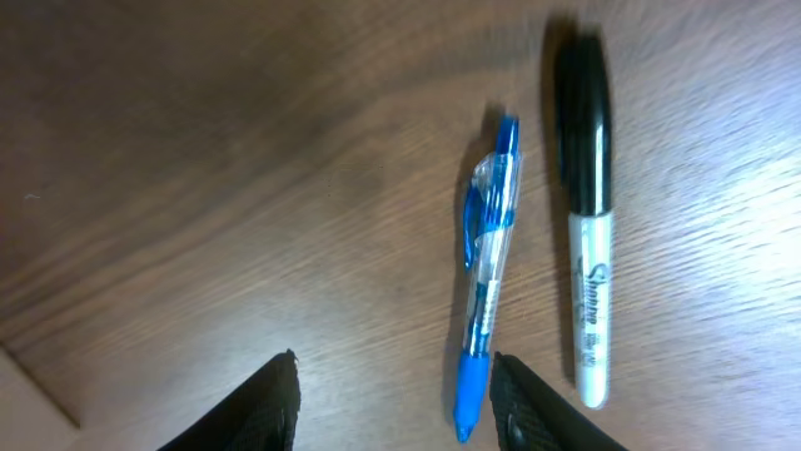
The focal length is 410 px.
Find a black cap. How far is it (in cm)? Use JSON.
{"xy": [580, 77], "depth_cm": 10.8}
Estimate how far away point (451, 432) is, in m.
0.191
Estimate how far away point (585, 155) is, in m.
0.114
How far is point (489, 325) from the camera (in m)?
0.149
